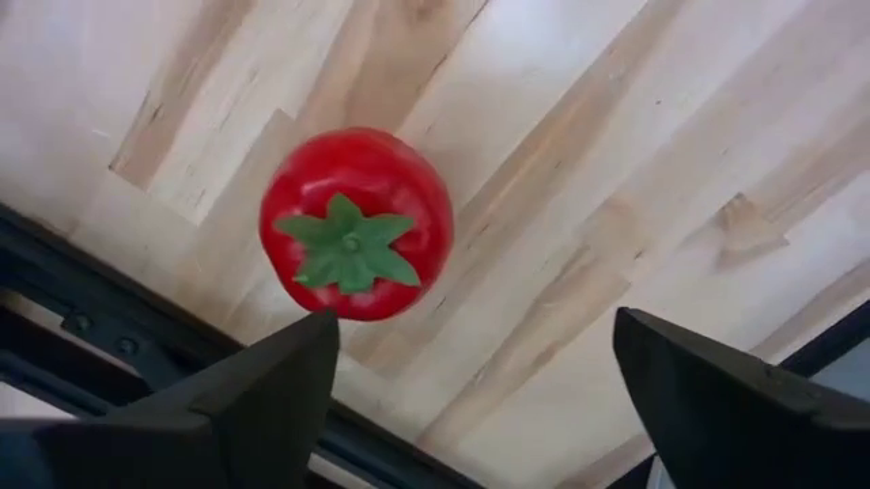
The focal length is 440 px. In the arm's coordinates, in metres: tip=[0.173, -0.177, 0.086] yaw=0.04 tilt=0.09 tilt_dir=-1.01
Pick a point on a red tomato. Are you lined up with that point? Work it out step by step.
Red tomato: at (355, 209)
Spot straight below the gripper: (459, 233)
Gap right in the picture ≈ -0.033 m
Gap up in the picture ≈ 0.018 m
Picture right, in the arm's axes = (cos(yaw), sin(yaw)) = (cos(0.04), sin(0.04)) = (0.999, 0.040)
Picture up, in the arm's axes = (-sin(yaw), cos(yaw)) = (-0.040, 0.999)
Move = gap right × picture right + gap up × picture up = -0.033 × (0.999, 0.040) + 0.018 × (-0.040, 0.999) = (-0.034, 0.017) m
New position = tip + move = (0.173, -0.177) + (-0.034, 0.017) = (0.139, -0.160) m
Distance to move = √((-0.034)² + 0.017²) = 0.038 m
Lined up (within 0.02 m)? 0.038 ≥ 0.02, so no
